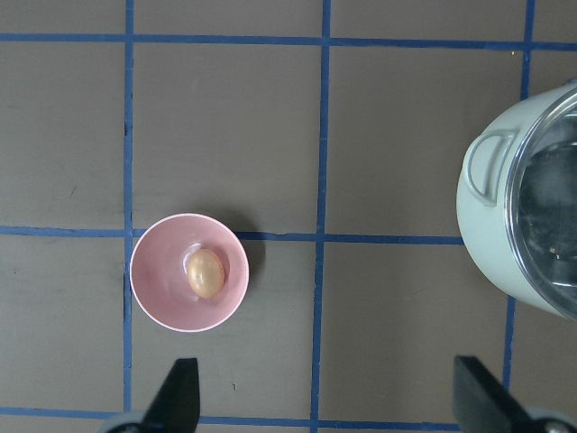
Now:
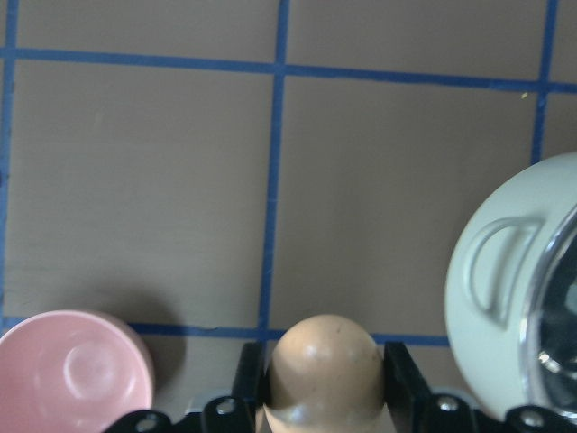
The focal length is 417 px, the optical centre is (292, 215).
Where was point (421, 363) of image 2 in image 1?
[439, 258]
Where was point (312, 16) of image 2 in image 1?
[350, 0]
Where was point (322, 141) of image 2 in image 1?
[360, 93]
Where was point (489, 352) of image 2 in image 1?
[485, 225]
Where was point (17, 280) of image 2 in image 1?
[141, 202]
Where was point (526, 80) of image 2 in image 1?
[513, 41]
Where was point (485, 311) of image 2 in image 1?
[482, 195]
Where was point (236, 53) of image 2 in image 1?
[295, 30]
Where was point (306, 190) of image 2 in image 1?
[349, 130]
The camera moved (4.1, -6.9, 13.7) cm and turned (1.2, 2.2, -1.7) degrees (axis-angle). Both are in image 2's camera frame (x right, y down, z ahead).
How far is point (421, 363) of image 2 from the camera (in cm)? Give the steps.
Match in image 1: (439, 258)
Lens distortion: small
Corrected for the turn = (439, 258) rotated by (-1.2, -2.2, 1.7) degrees = (420, 270)
Disparity in y = 270 − 363 = -93 px
Pixels from centre = 270 − 215 = 55 px
Depth = (focal length × move down − pixels from centre × move ahead) / disparity = (417 × (-6.9) − 55 × 13.7) / (-93) = (-2877.3 − 753.5) / (-93) = -3630.8 / (-93) = 39.0 cm
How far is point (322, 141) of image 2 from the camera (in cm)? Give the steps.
Match in image 1: (360, 93)
Lens distortion: small
Corrected for the turn = (360, 93) rotated by (-1.2, -2.2, 1.7) degrees = (347, 105)
Disparity in y = 105 − 141 = -36 px
Pixels from centre = 105 − 215 = -110 px
Depth = (focal length × move down − pixels from centre × move ahead) / disparity = (417 × (-6.9) − (-110) × 13.7) / (-36) = (-2877.3 − (-1507)) / (-36) = -1370.3 / (-36) = 38.1 cm
